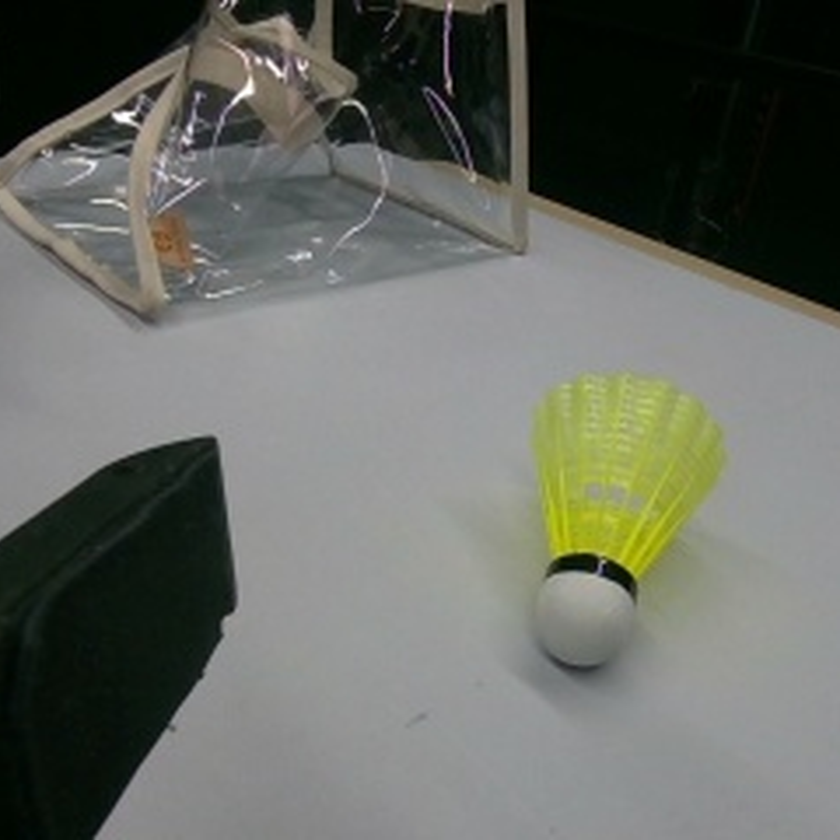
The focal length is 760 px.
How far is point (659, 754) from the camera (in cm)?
19.0
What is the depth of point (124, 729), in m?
0.066
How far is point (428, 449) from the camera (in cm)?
29.2
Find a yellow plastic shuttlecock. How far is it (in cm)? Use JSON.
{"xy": [631, 449], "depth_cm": 22.5}
